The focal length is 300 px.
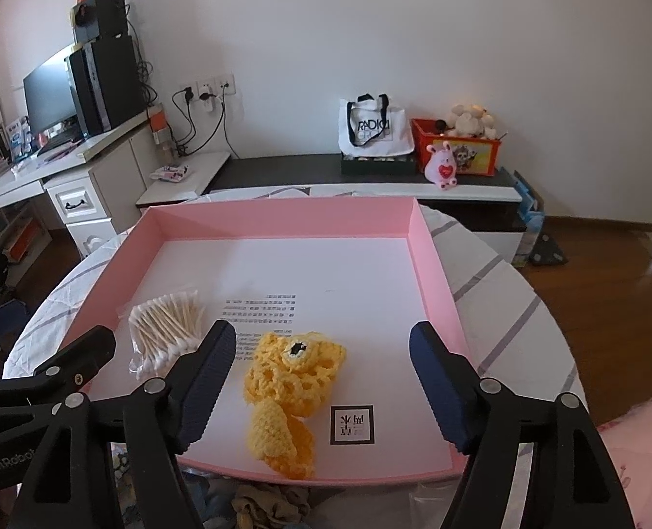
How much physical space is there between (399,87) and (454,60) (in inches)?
11.59

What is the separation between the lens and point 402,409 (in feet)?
0.586

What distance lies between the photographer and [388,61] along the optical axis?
1.016 metres

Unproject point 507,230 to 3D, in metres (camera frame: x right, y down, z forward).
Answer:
(0.756, -0.132, 1.079)

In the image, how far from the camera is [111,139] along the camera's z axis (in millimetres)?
848

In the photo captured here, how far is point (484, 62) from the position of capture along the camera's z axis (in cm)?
96.6

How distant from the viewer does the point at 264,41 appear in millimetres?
959

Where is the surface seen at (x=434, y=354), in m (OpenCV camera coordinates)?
(0.035, 0.030, 0.091)

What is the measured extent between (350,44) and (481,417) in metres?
1.303

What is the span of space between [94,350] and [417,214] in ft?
0.895

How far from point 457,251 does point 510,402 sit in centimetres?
24.6

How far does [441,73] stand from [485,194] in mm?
566

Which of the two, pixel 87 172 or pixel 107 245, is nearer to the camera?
pixel 107 245

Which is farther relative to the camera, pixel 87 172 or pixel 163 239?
pixel 87 172

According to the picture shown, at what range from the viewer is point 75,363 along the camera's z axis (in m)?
0.094

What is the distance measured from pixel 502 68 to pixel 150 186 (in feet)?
5.505

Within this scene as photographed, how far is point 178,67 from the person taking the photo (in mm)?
1002

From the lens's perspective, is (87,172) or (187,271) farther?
(87,172)

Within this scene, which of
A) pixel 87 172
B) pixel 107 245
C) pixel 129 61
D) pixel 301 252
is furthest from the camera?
pixel 129 61

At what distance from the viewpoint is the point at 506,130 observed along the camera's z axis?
1.175 meters

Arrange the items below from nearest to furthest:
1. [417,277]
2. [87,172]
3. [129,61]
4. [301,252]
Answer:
[417,277] < [301,252] < [87,172] < [129,61]

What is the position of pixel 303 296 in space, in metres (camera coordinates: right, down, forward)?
(-0.019, 0.027, 0.256)

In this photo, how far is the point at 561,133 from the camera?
1.134m
